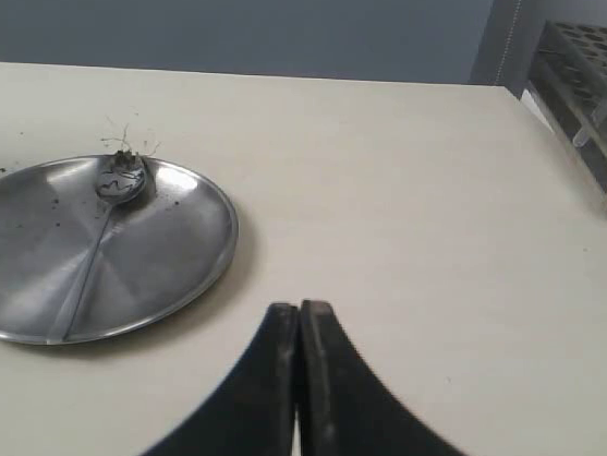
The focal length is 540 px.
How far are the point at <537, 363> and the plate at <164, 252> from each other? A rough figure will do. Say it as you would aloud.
Two hundred sixty-two millimetres.
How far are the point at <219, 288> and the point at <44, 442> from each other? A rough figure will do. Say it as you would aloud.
One hundred thirty-six millimetres.
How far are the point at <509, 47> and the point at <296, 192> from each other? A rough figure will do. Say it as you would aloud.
Eight hundred twenty-five millimetres.
